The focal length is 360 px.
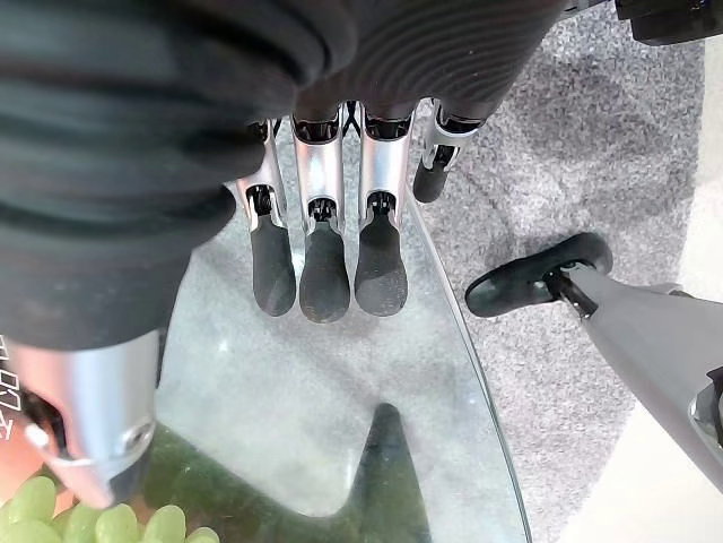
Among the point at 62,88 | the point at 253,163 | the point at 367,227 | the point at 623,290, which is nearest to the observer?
the point at 62,88

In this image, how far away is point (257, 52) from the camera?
1.88 inches

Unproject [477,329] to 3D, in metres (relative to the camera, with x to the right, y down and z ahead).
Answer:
(0.219, 0.069, 0.591)

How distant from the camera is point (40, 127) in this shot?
39mm

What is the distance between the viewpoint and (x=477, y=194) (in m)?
0.50

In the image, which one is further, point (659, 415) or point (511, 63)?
point (659, 415)

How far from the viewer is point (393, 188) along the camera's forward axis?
0.13m

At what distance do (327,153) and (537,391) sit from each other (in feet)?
2.15

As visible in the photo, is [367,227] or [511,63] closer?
[511,63]

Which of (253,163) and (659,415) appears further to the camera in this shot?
(659,415)

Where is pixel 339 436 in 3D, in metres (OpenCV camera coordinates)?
(-0.011, 0.293, 0.707)

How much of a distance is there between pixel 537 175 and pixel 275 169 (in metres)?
0.46

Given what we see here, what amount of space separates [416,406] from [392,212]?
0.60m

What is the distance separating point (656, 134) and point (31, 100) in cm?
62.3

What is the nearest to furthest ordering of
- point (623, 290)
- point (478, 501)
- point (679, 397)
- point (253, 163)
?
point (253, 163), point (679, 397), point (623, 290), point (478, 501)

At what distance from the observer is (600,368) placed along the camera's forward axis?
0.60 metres

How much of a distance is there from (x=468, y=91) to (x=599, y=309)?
388mm

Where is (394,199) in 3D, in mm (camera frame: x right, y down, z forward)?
(18, -32, 130)

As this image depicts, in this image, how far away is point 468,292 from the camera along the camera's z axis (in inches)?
21.84

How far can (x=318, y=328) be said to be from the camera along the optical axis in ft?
2.01

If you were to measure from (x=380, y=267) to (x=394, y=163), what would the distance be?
4.0cm

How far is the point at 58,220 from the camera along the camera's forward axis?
0.04 meters

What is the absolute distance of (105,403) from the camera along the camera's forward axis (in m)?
0.06
